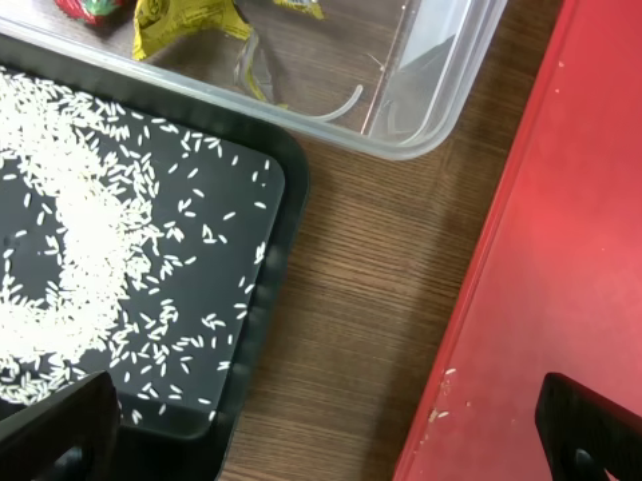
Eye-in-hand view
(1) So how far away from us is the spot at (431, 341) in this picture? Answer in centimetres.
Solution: 25.2
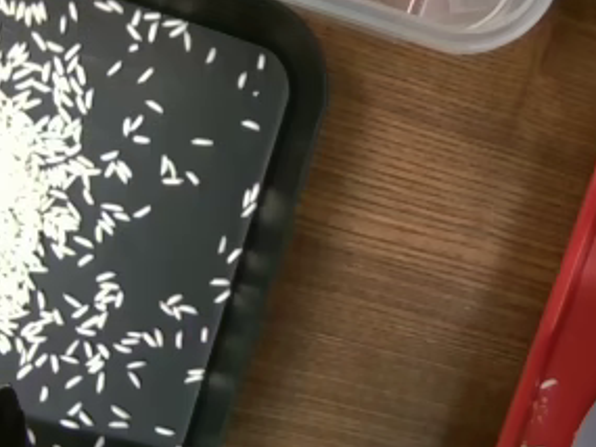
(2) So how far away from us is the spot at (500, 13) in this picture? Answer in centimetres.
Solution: 13.4
